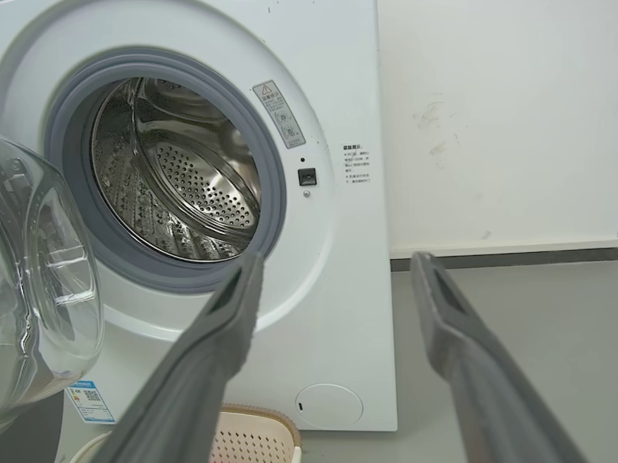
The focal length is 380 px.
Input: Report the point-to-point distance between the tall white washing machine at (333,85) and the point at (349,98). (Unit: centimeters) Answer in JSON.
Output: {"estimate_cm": 2.2}
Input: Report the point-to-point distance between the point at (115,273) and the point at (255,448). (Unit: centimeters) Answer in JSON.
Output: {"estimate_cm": 35.5}
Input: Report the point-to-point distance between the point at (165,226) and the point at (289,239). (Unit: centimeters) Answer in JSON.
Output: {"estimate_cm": 44.7}
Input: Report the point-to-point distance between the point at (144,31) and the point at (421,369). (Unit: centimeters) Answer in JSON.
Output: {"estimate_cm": 76.2}
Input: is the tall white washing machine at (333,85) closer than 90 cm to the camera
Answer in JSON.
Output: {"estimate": true}
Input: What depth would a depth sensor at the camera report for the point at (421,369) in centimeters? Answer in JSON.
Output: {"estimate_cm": 79.1}
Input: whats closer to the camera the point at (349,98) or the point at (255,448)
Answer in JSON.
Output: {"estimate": "point at (349,98)"}
